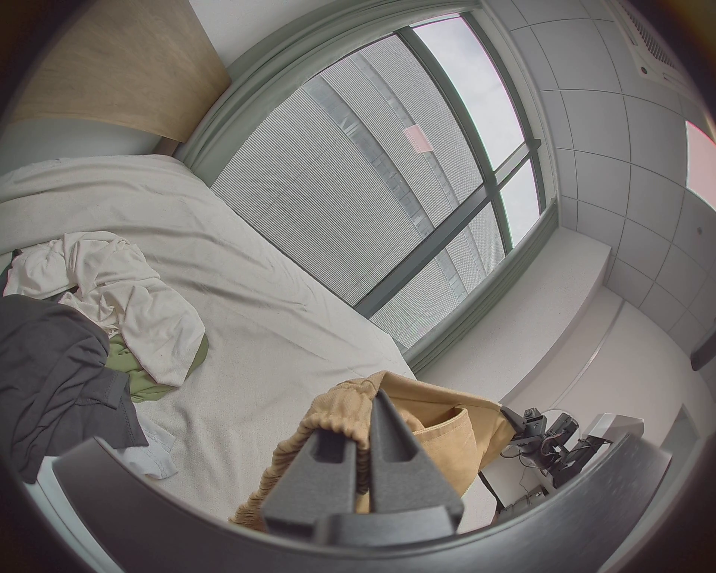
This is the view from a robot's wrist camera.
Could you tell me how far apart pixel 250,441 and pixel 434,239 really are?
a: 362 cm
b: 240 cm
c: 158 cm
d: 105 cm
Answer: c
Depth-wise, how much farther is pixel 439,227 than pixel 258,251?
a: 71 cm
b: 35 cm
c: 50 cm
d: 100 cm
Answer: a
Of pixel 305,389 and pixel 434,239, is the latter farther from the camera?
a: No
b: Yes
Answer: b
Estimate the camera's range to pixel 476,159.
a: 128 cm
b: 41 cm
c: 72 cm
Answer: a
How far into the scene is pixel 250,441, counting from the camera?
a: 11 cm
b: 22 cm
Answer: b
